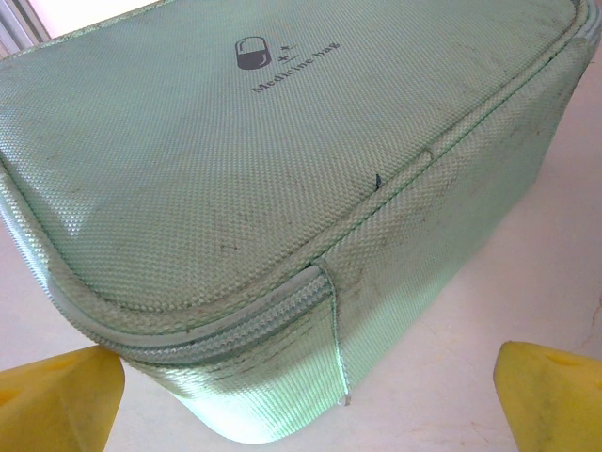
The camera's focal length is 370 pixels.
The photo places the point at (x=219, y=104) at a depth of 0.152 meters.
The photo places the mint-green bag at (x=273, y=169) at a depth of 0.116 meters.
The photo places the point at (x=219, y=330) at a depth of 0.081 meters.
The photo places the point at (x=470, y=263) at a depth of 0.185 meters.
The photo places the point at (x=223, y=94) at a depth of 0.158 meters.
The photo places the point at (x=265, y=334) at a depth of 0.087 meters.
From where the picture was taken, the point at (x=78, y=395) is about 0.078 meters away.
